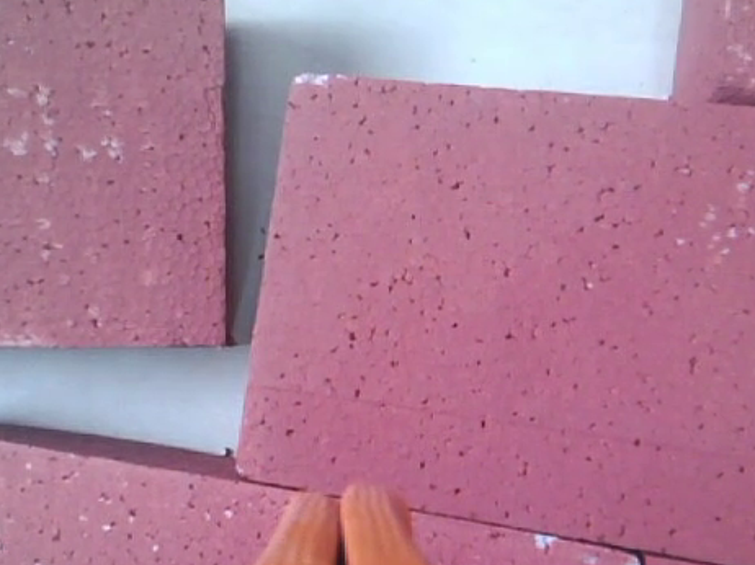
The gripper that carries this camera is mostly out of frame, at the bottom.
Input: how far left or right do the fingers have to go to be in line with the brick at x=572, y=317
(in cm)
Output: right: 6.2 cm
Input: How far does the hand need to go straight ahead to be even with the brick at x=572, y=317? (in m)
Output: approx. 0.102 m
